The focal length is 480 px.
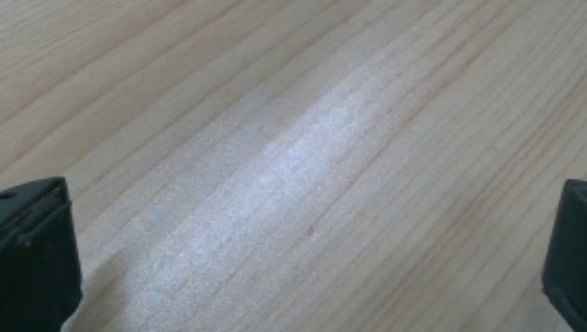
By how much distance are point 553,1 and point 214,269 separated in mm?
140

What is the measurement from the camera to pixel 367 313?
0.103 m

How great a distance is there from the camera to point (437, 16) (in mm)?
152

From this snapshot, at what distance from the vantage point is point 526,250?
0.376ft

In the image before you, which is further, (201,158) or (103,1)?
(103,1)

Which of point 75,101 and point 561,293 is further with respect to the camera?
point 75,101

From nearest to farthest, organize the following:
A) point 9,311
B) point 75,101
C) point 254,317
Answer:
point 9,311 < point 254,317 < point 75,101

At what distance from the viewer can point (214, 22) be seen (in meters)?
0.142

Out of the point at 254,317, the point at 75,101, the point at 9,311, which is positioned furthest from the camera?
the point at 75,101

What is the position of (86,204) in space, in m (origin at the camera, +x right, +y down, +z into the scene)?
(-0.049, 0.009, 0.110)

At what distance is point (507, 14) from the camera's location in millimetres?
155

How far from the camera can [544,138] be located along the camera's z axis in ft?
0.432

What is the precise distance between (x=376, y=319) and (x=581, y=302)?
0.039m

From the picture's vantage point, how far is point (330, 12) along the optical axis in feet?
0.486

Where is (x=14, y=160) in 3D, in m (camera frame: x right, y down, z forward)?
(-0.068, -0.001, 0.113)

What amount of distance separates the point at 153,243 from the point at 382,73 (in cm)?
7.9

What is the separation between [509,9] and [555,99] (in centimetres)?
3.6

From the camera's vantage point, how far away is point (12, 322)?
0.219ft

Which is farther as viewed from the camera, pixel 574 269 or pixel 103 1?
pixel 103 1

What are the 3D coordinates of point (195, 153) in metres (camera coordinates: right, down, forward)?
(-0.025, -0.003, 0.119)

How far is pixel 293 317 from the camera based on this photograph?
101 millimetres

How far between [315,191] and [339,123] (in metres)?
0.022

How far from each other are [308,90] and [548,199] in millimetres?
69
